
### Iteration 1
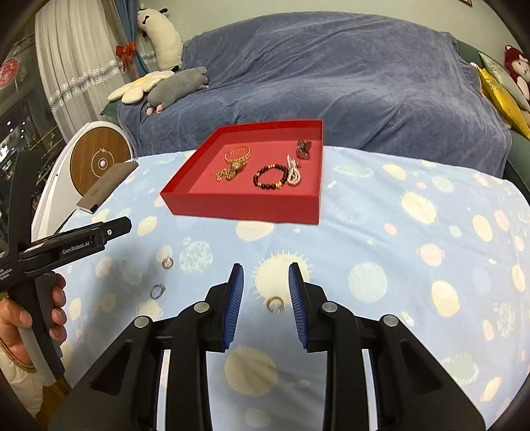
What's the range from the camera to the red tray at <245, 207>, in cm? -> 26.5 centimetres.

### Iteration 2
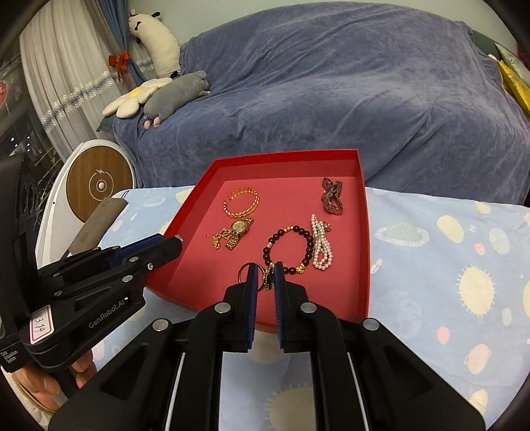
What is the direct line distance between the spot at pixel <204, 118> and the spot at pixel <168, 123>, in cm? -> 25.6 centimetres.

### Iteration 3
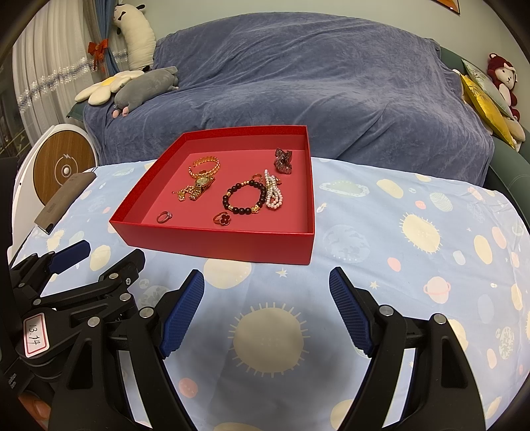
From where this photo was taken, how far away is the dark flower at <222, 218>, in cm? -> 25.1 centimetres.
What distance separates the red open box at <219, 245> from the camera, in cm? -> 19.3 centimetres.
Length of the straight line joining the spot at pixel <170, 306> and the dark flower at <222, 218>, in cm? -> 17.9 centimetres.
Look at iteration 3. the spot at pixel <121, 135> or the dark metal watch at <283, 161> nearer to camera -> The dark metal watch at <283, 161>.
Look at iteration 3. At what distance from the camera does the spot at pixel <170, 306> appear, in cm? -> 7.5 centimetres.
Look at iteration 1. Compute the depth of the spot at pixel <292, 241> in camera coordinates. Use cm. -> 24.7 centimetres.
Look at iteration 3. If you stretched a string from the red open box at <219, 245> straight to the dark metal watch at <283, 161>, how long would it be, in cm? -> 18.4 centimetres.
